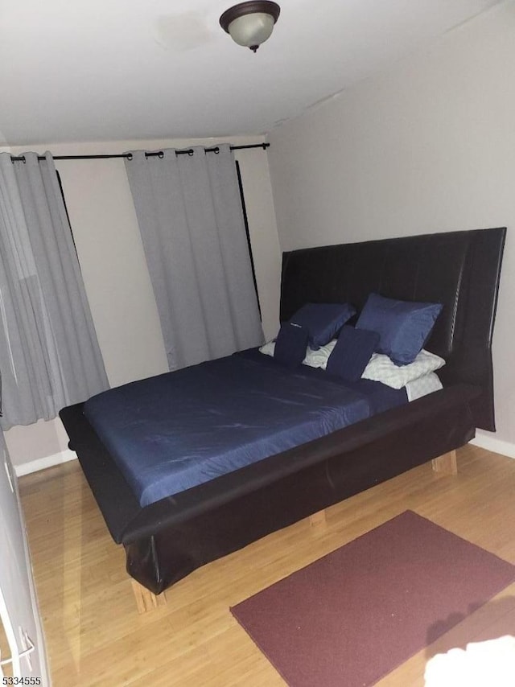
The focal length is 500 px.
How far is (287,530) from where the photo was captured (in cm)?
264

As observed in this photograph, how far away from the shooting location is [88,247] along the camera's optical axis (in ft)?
13.2

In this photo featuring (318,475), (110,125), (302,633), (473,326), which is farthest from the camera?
(110,125)

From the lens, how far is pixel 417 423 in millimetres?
2670

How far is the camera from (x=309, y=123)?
3.99 meters

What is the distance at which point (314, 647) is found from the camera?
1.88 meters

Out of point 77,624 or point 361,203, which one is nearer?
point 77,624

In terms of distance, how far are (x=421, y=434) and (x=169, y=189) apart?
2.81 meters

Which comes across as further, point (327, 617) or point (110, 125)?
point (110, 125)

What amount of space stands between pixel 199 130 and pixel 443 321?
2.47 meters

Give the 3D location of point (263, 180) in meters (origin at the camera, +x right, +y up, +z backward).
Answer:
(0.06, 1.53, -4.71)

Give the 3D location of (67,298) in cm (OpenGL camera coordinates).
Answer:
(-145, 35, -385)

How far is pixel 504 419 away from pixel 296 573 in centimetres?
159

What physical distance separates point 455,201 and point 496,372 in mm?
1050

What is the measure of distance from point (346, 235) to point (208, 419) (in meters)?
1.98

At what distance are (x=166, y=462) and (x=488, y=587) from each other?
1440mm

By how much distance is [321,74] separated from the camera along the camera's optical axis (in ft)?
10.2

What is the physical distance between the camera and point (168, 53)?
2.41 meters

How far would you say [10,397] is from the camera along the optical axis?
12.2ft

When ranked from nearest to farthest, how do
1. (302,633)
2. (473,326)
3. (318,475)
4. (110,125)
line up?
(302,633) < (318,475) < (473,326) < (110,125)

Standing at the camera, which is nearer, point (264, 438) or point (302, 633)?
point (302, 633)

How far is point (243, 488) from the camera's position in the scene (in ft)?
7.13

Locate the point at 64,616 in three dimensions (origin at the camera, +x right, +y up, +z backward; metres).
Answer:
(-0.88, -1.24, -2.28)
